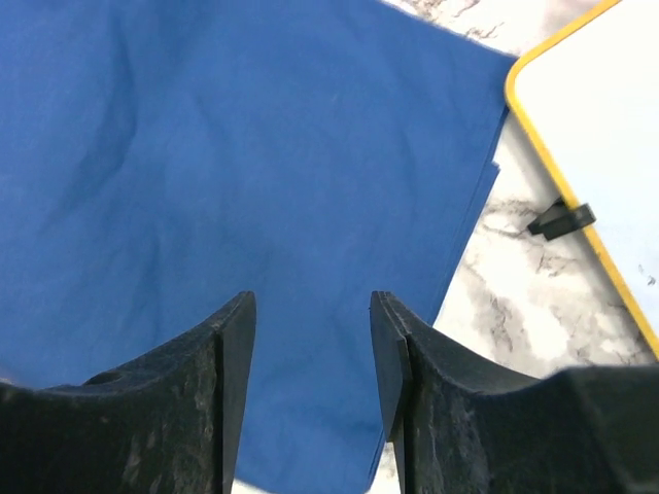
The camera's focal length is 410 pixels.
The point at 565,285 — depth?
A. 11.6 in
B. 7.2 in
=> A
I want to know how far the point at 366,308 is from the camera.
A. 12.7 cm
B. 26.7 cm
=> B
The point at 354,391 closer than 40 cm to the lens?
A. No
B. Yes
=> B
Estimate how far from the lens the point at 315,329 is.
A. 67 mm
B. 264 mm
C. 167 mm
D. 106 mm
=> B
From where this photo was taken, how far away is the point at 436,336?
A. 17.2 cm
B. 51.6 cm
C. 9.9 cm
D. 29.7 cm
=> C
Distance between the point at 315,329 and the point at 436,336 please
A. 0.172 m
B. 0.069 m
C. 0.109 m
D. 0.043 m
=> A
